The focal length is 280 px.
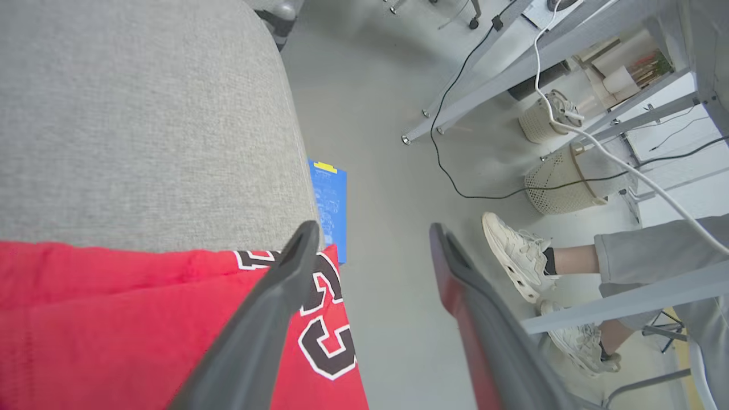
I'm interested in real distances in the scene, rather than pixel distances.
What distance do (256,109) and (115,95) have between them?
4.28 inches

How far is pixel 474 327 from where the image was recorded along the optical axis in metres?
0.069

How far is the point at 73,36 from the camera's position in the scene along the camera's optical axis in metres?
0.188

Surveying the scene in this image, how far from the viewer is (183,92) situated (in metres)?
0.225

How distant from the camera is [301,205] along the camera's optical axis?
10.73 inches

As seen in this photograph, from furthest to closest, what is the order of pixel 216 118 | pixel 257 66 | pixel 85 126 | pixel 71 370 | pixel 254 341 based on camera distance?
1. pixel 257 66
2. pixel 216 118
3. pixel 85 126
4. pixel 71 370
5. pixel 254 341

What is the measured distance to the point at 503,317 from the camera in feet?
0.220

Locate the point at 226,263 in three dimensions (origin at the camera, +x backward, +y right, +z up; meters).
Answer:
(-0.199, -0.098, -0.043)

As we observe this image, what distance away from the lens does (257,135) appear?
10.27 inches

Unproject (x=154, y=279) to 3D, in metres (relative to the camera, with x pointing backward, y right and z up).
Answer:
(-0.169, -0.129, -0.047)

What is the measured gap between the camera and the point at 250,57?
297mm

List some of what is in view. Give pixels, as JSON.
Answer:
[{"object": "floor", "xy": [388, 114]}, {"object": "grey trouser leg", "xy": [655, 251]}, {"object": "blue sheet", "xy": [331, 205]}]

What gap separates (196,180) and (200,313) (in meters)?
0.093

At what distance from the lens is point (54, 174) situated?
153 millimetres

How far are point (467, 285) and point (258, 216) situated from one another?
192mm

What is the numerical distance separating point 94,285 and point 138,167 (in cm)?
7.7

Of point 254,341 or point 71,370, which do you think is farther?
point 71,370

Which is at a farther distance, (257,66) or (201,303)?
(257,66)
